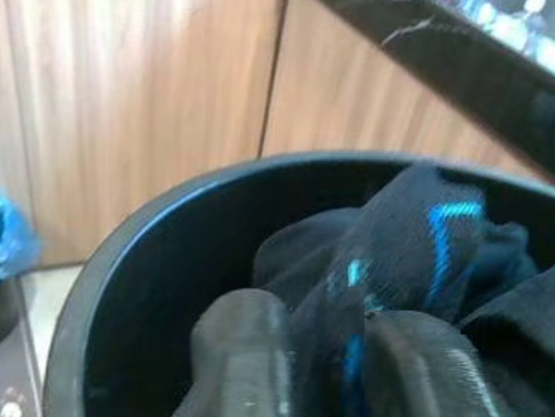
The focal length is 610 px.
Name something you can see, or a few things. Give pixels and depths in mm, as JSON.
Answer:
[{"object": "dark garment", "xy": [426, 254], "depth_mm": 114}]

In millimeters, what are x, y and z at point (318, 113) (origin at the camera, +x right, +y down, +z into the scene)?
(75, -171, 1117)

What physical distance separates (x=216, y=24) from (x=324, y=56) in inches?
7.98

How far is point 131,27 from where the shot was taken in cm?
105.0

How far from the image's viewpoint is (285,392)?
0.06 meters

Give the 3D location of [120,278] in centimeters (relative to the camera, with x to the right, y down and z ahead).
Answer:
(-4.0, 1.8, 15.6)

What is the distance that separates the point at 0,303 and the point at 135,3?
0.58m

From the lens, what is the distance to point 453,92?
2.683 feet

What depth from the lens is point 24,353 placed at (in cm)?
112.4

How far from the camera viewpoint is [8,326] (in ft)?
3.74

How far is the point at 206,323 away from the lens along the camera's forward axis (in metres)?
0.08

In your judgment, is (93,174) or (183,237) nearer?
(183,237)

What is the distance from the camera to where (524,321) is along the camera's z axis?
15.8 centimetres

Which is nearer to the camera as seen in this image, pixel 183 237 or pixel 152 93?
pixel 183 237

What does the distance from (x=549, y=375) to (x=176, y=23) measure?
1.02 metres

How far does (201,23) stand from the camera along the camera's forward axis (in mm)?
1090

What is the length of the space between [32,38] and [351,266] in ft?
3.34

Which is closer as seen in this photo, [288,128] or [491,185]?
[491,185]
